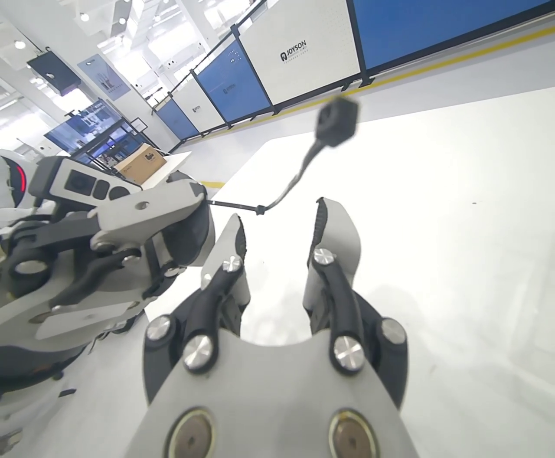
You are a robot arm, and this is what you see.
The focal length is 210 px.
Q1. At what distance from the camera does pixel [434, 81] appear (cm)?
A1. Roughly 146.3 cm.

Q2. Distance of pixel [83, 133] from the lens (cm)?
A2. 364.7 cm from the camera.

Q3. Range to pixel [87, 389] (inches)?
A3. 53.8 in, roughly.

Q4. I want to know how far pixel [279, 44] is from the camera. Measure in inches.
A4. It's 86.4 in away.

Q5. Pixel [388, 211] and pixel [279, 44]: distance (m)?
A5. My estimate is 2.749 m.

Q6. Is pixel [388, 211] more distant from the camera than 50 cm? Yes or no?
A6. no

